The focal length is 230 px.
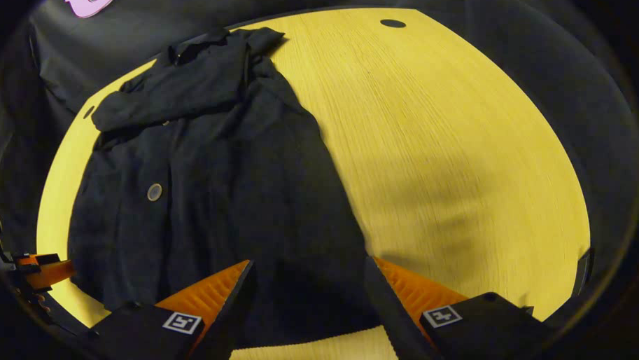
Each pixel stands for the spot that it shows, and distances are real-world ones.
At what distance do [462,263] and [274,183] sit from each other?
170mm

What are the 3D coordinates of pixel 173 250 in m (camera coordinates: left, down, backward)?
(0.123, 0.068, -0.159)

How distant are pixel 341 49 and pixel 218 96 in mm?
206

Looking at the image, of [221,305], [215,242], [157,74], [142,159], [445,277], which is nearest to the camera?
[221,305]

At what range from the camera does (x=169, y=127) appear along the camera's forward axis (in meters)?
0.23

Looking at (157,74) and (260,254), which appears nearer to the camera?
(260,254)

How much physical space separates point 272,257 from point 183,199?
9.9cm

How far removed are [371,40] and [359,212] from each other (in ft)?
1.08

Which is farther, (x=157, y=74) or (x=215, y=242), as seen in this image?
(x=157, y=74)

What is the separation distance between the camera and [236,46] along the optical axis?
30.5 centimetres

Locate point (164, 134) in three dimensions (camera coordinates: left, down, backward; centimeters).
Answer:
(18.1, -6.3, -22.3)

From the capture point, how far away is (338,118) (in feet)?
0.74

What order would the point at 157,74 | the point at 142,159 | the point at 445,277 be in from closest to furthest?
the point at 445,277 < the point at 142,159 < the point at 157,74

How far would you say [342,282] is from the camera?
145 millimetres

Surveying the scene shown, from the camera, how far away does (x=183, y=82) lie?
255 millimetres

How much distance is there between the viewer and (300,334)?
127 millimetres

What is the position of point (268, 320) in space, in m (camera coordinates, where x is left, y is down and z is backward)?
(0.034, 0.113, -0.132)

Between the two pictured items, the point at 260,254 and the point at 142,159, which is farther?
the point at 142,159

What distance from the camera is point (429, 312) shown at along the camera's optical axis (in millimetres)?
70

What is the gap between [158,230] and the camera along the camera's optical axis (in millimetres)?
165

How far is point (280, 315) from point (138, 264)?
0.453 ft

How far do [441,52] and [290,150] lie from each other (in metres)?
0.33

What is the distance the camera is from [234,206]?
0.18 m
